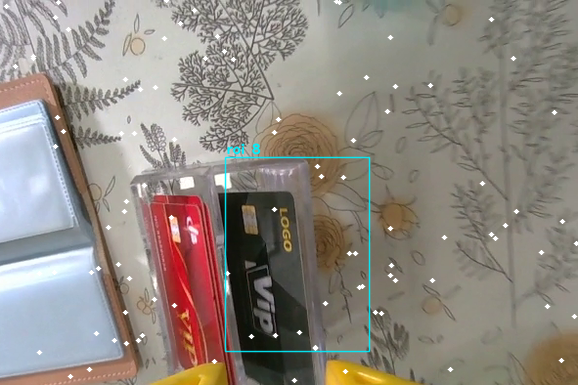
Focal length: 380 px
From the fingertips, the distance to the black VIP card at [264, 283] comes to 5.7 centimeters.
